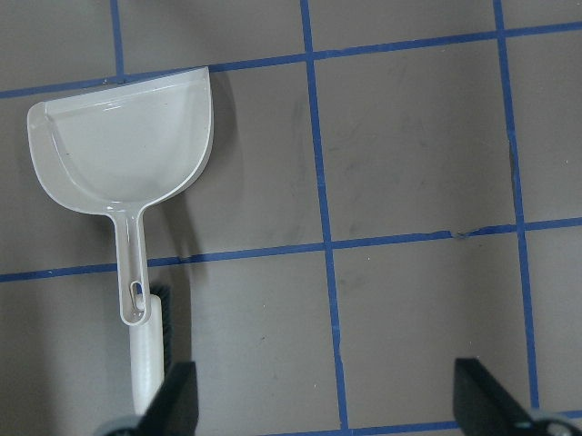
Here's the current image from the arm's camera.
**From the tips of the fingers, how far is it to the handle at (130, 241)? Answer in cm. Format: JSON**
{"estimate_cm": 36.7}

